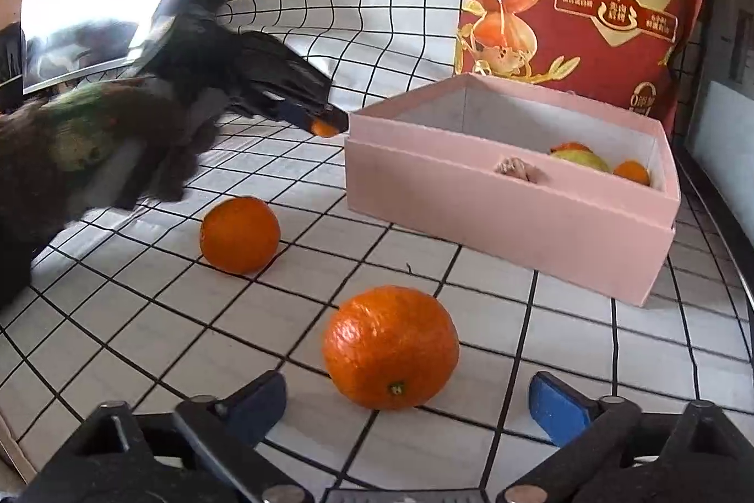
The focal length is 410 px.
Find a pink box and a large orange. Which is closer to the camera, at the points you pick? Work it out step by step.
Pink box: at (423, 154), depth ~ 22.4 cm
Large orange: at (389, 340), depth ~ 12.7 cm
Compare the depths: 12.7 < 22.4
Closer: large orange
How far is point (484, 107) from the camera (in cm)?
37.1
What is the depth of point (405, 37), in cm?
47.4
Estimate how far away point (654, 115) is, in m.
0.318
